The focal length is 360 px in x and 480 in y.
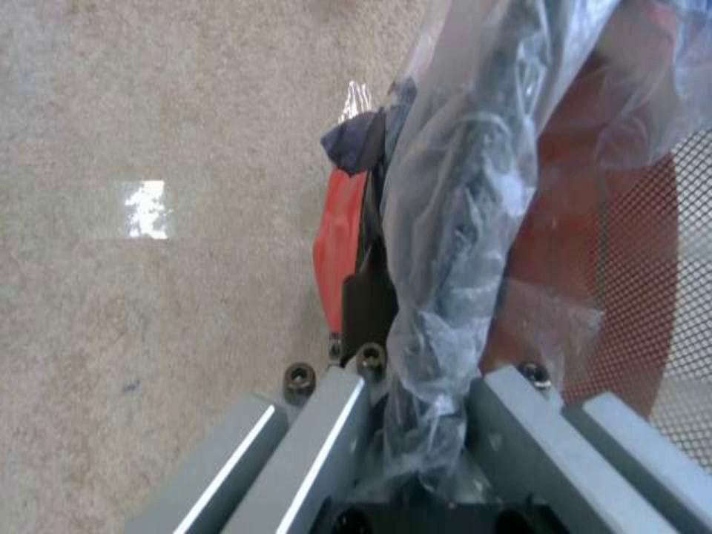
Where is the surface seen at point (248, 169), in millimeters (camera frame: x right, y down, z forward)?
(-114, -73, 380)

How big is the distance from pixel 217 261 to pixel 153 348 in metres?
0.089

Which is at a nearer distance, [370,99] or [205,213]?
[205,213]

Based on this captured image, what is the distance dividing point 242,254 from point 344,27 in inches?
8.79

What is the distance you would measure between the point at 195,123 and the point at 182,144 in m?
0.021

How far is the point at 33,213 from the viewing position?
32.4 cm

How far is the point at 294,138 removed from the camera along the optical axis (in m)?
0.393

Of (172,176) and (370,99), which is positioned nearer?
(172,176)

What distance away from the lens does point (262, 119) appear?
1.258 ft

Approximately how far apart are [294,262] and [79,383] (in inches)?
8.72

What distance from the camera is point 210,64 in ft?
1.203

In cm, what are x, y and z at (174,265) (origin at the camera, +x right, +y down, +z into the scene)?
(-18.2, 0.3, 36.0)

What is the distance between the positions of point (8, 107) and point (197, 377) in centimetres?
24.6

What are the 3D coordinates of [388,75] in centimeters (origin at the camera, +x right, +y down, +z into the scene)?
(3.8, -16.6, 42.6)

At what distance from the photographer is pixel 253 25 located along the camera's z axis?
0.378 metres

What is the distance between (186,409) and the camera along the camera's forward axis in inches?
14.39

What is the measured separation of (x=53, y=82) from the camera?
12.85 inches

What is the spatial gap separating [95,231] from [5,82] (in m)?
0.117

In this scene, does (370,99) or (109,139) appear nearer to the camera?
(109,139)

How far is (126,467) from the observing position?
0.351m

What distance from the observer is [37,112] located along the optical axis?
1.061ft
